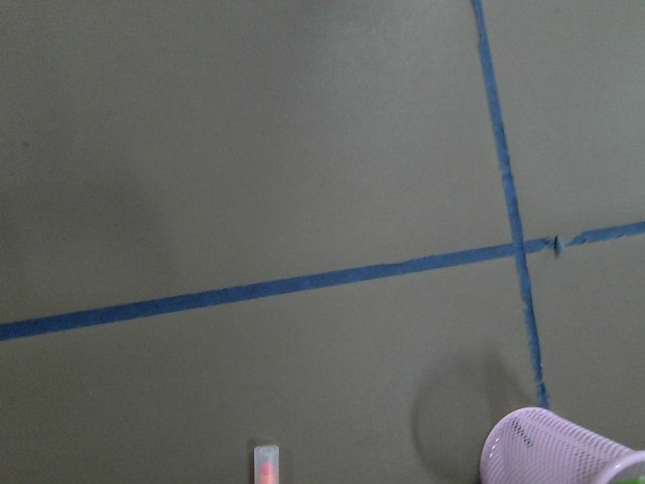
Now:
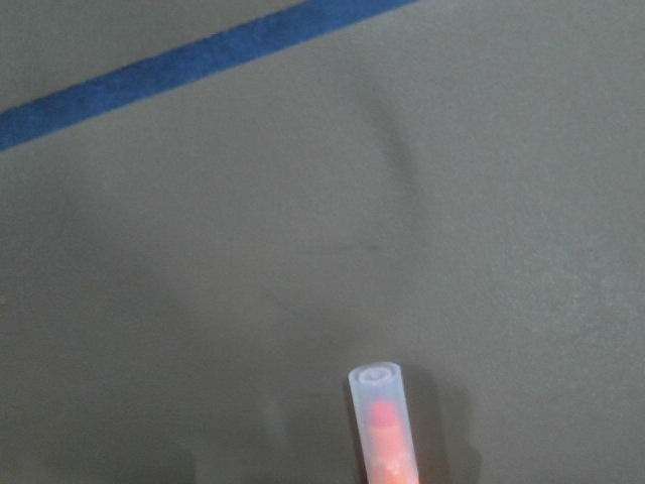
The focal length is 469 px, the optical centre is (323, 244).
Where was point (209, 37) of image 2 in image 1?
[221, 287]
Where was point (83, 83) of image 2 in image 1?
[160, 297]
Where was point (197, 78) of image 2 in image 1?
[212, 303]
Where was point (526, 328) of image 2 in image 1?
[337, 434]
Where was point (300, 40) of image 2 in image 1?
[260, 294]
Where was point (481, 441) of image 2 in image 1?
out of view
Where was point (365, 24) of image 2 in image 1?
[288, 292]
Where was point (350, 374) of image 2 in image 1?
[255, 448]
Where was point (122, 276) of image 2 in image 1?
[155, 387]
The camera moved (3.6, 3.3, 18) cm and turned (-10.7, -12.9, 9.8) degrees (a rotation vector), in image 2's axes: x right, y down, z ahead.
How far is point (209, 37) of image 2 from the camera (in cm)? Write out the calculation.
Same point in image 1: (221, 287)
Lens distortion: small
Without the rotation = (221, 287) rotated by (10.7, 12.9, -9.8) degrees = (329, 207)
Parallax in y = 207 − 37 = 170 px
Pixels from centre = 207 − 244 = -37 px
Depth = (focal length × move down − pixels from centre × move ahead) ÷ parallax = (469 × 3.3 − (-37) × 18) ÷ 170 = (1547.7 − (-666)) ÷ 170 = 2213.7 ÷ 170 = 13.0 cm
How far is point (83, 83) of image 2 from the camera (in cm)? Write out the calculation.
Same point in image 1: (160, 297)
Lens distortion: small
Without the rotation = (160, 297) rotated by (10.7, 12.9, -9.8) degrees = (275, 225)
Parallax in x = 275 − 83 = 192 px
Pixels from centre = 275 − 323 = -48 px
Depth = (focal length × move right − pixels from centre × move ahead) ÷ parallax = (469 × 3.6 − (-48) × 18) ÷ 192 = (1688.4 − (-864)) ÷ 192 = 2552.4 ÷ 192 = 13.3 cm
